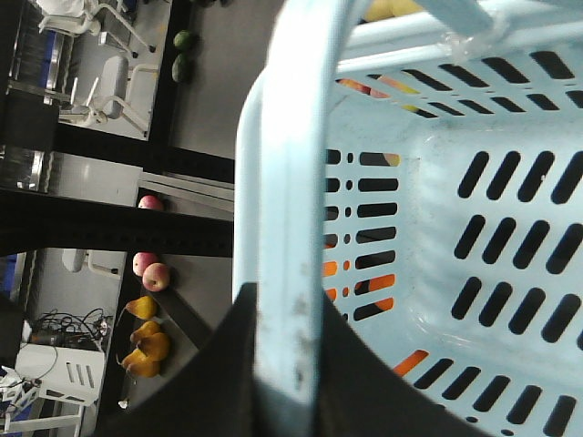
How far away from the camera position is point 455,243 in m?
0.300

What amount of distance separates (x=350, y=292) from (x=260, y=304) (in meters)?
0.235

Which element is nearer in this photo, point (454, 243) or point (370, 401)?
point (370, 401)

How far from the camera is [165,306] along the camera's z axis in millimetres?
1259

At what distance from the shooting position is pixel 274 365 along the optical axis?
8.1 centimetres

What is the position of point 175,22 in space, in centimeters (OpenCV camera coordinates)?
(-34.8, -57.5, 146.8)

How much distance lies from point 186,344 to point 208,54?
32.67 inches

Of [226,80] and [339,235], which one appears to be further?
[226,80]

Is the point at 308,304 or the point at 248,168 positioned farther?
the point at 248,168

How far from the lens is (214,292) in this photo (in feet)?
3.715

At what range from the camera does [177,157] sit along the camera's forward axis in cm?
72.6

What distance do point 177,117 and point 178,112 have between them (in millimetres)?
20

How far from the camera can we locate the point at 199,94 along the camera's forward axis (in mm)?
1355

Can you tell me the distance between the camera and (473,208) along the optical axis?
29.2 centimetres

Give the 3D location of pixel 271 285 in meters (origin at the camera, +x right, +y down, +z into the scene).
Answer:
(-0.002, 0.016, 0.082)

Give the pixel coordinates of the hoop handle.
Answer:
[287, 201]

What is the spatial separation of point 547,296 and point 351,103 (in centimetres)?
16.2

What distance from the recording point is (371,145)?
0.304 metres
